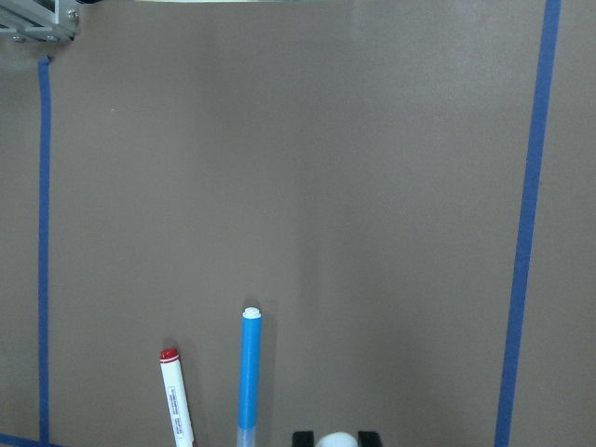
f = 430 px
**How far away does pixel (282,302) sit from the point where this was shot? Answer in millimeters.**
348

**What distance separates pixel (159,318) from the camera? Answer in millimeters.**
369

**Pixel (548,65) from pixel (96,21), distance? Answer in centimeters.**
35.7

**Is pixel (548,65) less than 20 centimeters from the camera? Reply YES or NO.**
NO.

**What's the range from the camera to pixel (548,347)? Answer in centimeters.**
31.3

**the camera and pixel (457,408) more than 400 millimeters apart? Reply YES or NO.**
NO.

